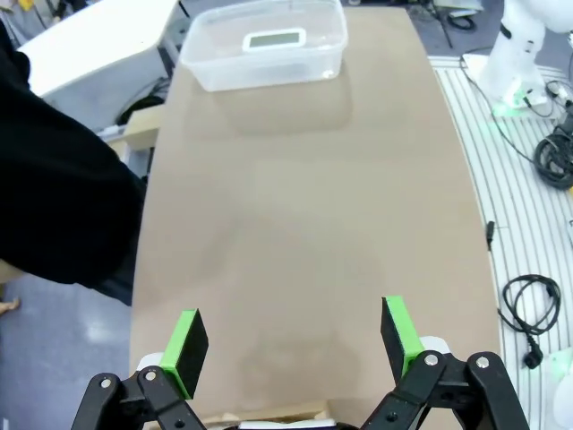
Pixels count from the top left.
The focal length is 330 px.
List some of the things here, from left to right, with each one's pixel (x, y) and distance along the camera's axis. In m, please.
1. white table: [106, 33]; 0.889 m
2. clear plastic container: [260, 43]; 0.629 m
3. white table: [531, 218]; 0.587 m
4. black coiled cable: [534, 357]; 0.460 m
5. black coiled cable: [552, 160]; 0.602 m

